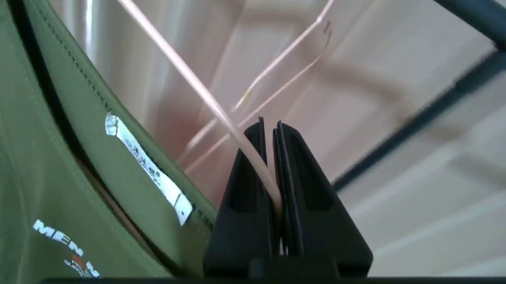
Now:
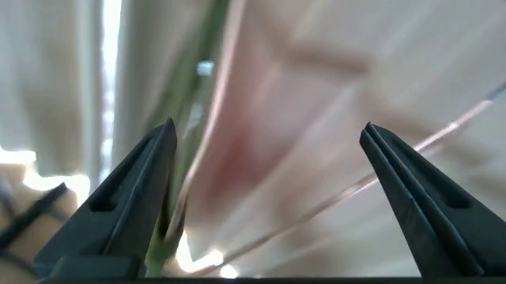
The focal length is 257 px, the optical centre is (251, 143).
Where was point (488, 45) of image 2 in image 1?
out of view
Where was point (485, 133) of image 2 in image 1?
[392, 67]
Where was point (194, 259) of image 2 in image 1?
hidden
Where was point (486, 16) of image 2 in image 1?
out of view
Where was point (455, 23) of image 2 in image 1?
out of view
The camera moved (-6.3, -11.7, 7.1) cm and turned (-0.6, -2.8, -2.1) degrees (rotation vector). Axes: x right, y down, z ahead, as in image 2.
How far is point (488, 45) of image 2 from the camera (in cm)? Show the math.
Same point in image 1: out of view, so can't triangulate
Depth by eye ~ 29.5 cm
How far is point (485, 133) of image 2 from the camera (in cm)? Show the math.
Same point in image 1: (392, 67)
Lens distortion: small
Without the rotation = (392, 67) rotated by (0.6, 2.8, 2.1) degrees = (412, 67)
Disparity in x = 412 - 485 = -73 px
Pixels from centre = 412 - 251 = 161 px
Depth = (focal length * move right - pixels from centre * move ahead) / disparity = (257 * (-6.3) - 161 * 7.1) / (-73) = (-1619.1 - 1143.1) / (-73) = -2762.2 / (-73) = 37.8 cm
